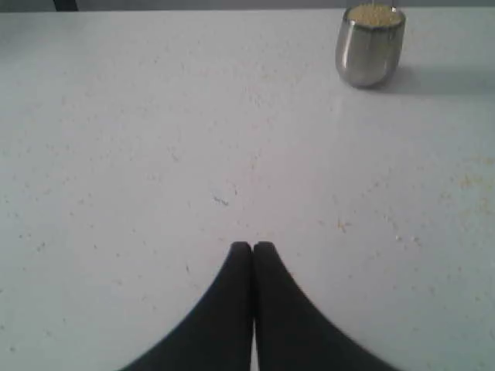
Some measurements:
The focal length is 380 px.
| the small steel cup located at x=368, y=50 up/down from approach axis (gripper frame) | 5 centimeters up |
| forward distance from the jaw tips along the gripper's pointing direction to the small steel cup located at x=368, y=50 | 34 centimeters |
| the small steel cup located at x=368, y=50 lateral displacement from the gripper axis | 13 centimeters to the right |
